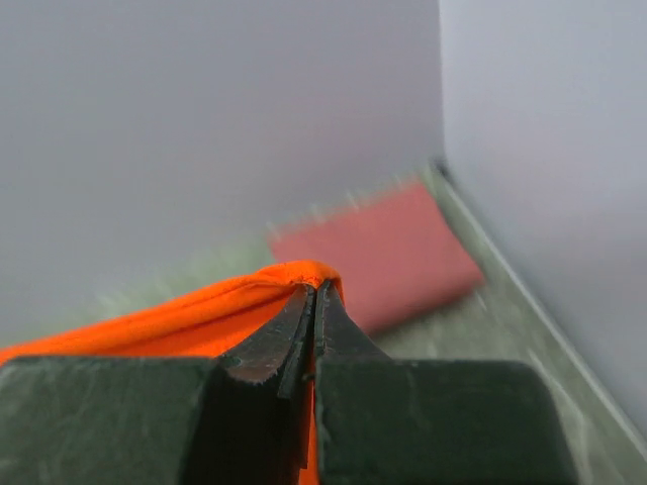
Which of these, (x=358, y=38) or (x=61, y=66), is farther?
(x=358, y=38)

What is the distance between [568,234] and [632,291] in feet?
0.312

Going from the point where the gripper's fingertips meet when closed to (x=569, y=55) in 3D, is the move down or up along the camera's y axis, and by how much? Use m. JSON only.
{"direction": "up", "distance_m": 0.193}

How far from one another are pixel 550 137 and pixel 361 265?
282 millimetres

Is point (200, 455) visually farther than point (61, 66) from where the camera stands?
No

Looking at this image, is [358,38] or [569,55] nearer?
[569,55]

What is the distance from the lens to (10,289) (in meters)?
0.717

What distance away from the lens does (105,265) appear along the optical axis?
740mm

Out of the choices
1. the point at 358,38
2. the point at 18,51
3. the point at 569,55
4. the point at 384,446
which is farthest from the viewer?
the point at 358,38

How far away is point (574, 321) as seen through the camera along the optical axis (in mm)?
521

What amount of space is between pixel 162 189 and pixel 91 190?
0.343 feet

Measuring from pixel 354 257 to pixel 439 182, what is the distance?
0.259 meters

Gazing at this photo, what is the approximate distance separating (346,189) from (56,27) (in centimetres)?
50.4

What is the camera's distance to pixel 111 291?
2.469 feet

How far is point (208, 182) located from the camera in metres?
0.680

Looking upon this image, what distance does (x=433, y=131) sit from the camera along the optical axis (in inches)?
29.35

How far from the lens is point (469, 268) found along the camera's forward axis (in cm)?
55.8

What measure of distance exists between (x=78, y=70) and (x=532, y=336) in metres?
0.686

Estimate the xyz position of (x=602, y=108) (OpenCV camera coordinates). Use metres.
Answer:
(0.244, -0.119, 0.355)

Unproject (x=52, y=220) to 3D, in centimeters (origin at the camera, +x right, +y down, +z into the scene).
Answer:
(-45.7, -3.2, 64.2)

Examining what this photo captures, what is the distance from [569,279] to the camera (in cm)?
50.1

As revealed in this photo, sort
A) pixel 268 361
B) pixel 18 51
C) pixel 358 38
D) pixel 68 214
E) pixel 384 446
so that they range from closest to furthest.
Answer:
pixel 384 446
pixel 268 361
pixel 18 51
pixel 358 38
pixel 68 214

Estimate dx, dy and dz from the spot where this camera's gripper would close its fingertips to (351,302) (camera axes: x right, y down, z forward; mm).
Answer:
(32, 65, 388)

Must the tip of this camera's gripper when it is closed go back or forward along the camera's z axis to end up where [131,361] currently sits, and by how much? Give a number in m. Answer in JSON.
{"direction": "back", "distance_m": 0.116}

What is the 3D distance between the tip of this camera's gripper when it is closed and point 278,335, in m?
0.059

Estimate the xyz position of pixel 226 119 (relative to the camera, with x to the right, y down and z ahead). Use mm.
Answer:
(-160, -185, 606)

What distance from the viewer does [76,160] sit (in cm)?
58.1
